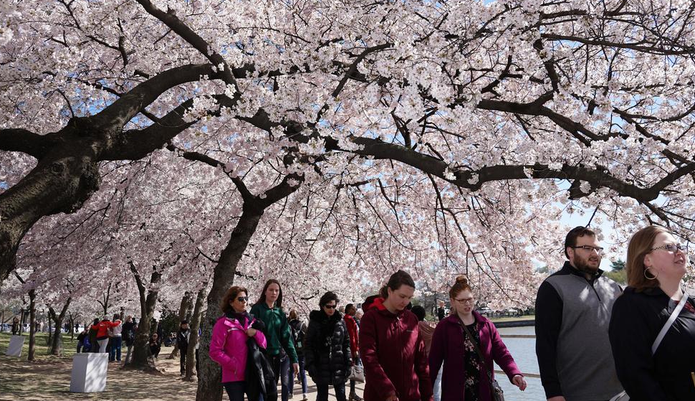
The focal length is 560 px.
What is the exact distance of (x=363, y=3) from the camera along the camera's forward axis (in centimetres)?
818

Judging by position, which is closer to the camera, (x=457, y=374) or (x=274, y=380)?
(x=457, y=374)

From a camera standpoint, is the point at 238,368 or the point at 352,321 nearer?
the point at 238,368

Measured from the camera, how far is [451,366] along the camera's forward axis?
14.5ft

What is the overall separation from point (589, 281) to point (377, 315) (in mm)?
1645

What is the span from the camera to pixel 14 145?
6200mm

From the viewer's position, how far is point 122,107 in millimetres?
6587

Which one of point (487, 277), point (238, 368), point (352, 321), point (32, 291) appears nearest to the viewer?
point (238, 368)

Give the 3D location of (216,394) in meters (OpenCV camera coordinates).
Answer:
(-1.91, 2.84, 8.26)

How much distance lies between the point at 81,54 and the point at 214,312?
4.72 meters

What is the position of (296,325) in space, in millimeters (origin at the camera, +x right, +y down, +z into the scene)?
(-1166, 2880, 12988)

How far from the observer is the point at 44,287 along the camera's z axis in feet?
60.7

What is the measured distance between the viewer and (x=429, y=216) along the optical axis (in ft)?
41.8

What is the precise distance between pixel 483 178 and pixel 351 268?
8239mm

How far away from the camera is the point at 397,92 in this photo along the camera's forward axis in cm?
678

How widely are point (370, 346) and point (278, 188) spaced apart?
5.72 metres

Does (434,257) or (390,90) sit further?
(434,257)

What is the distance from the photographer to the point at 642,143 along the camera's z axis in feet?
21.2

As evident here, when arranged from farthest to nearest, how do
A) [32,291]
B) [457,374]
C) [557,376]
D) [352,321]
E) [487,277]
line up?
[32,291]
[487,277]
[352,321]
[457,374]
[557,376]

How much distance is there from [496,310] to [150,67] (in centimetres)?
948

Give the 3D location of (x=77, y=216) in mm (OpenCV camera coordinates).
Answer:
(-6528, 396, 13558)

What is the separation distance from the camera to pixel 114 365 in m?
22.8

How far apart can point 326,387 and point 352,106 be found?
536cm
